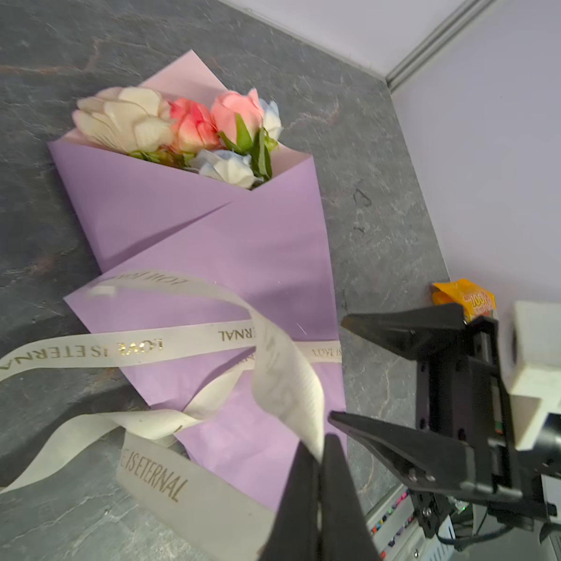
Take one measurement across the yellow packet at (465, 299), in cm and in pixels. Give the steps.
True size ≈ 12.6 cm
Edge pixels: (434, 283), (492, 314)
Apparent size = √((492 − 434)² + (314 − 283)²) = 66 px
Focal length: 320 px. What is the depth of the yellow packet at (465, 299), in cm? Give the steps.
Depth = focal length × true size / apparent size = 320 × 12.6 / 66 = 61.1 cm
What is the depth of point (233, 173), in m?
0.31
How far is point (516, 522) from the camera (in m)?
0.41
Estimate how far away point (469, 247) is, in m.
0.74
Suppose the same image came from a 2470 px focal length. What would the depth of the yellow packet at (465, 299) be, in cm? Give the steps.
Depth = focal length × true size / apparent size = 2470 × 12.6 / 66 = 471.5 cm
